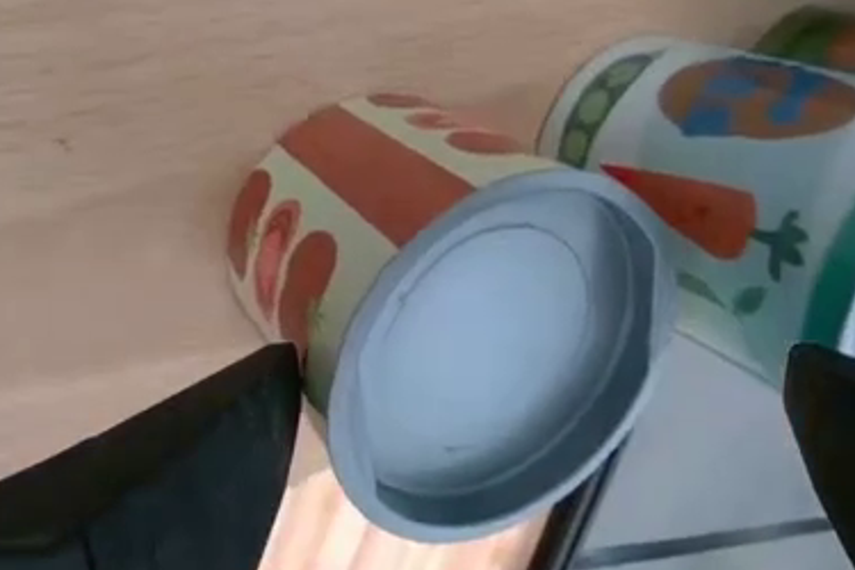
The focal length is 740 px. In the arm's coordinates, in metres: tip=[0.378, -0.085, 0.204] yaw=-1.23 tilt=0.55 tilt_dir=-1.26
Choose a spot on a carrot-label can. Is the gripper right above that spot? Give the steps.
Carrot-label can: pixel (764, 240)
Spot straight below the gripper: (496, 325)
Error right in the picture ≈ 0.044 m
Error up in the picture ≈ 0.012 m
Picture right, in the arm's axes = (cos(yaw), sin(yaw)) = (cos(-1.23), sin(-1.23)) = (0.334, -0.942)
Picture up, in the arm's axes = (-sin(yaw), cos(yaw)) = (0.942, 0.334)
Move = error right × picture right + error up × picture up = 0.044 × (0.334, -0.942) + 0.012 × (0.942, 0.334) = (0.026, -0.037) m
New position = tip + move = (0.378, -0.085) + (0.026, -0.037) = (0.404, -0.122) m
Length of the move = √(0.026² + (-0.037)²) = 0.045 m
Lined up (within 0.02 m)? 0.045 ≥ 0.02, so no
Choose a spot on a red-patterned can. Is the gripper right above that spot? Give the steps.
Red-patterned can: pixel (448, 318)
Spot straight below the gripper: (496, 325)
Error right in the picture ≈ -0.009 m
Error up in the picture ≈ 0.003 m
Picture right, in the arm's axes = (cos(yaw), sin(yaw)) = (cos(-1.23), sin(-1.23)) = (0.334, -0.942)
Picture up, in the arm's axes = (-sin(yaw), cos(yaw)) = (0.942, 0.334)
Move = error right × picture right + error up × picture up = -0.009 × (0.334, -0.942) + 0.003 × (0.942, 0.334) = (0.000, 0.009) m
New position = tip + move = (0.378, -0.085) + (0.000, 0.009) = (0.378, -0.076) m
Length of the move = √(0.000² + 0.009²) = 0.009 m
Lined up (within 0.02 m)? 0.009 < 0.02, so yes
